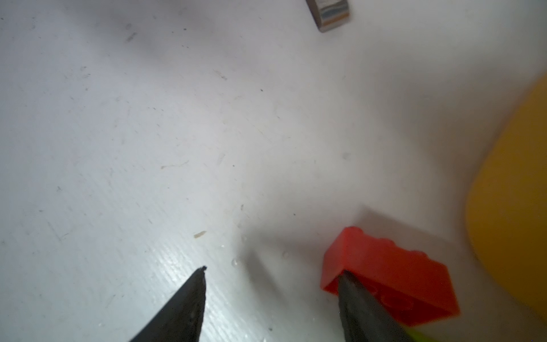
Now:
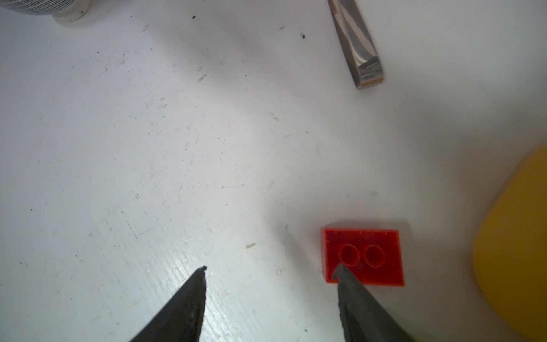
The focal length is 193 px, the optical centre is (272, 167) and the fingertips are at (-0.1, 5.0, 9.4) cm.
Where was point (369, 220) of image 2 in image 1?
[342, 188]
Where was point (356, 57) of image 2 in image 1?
out of view
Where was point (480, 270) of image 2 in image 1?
[475, 236]
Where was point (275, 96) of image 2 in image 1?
[220, 50]
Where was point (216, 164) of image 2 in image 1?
[153, 140]
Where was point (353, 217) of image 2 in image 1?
[322, 186]
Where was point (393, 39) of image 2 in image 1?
out of view
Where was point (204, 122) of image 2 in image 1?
[136, 91]
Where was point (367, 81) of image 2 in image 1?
[330, 18]
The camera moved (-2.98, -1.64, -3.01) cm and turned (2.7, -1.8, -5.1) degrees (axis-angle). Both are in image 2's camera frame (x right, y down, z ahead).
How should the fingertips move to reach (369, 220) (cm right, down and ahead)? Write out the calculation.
In image 1: (342, 188)
Lens distortion: small
With the camera's turn undone = (342, 188) rotated by (-2.7, 1.8, 5.1) degrees = (347, 204)
Parallax in x = 347 - 369 = -22 px
Pixels from centre = 347 - 272 = 75 px
Depth = (focal length * move right - pixels from centre * move ahead) / parallax = (193 * (-2.98) - 75 * (-3.01)) / (-22) = (-575.14 - (-225.75)) / (-22) = -349.39 / (-22) = 15.9 cm
Right of the camera: about 8.0 cm
Down from the camera: about 4.1 cm
Offset = (right, down, depth) - fingertips = (8.0, 4.1, 15.9) - (-0.1, 5.0, 9.4) = (8.1, -0.9, 6.5) cm
Between the fingers? no
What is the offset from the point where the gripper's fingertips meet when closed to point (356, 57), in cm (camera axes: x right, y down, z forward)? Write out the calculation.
In image 1: out of view, so can't triangulate
Depth: about 16.6 cm
Right of the camera: about 7.2 cm
Down from the camera: about -8.8 cm
Offset = (right, down, depth) - fingertips = (7.2, -8.8, 16.6) - (-0.1, 5.0, 9.4) = (7.3, -13.8, 7.2) cm
Between the fingers? no
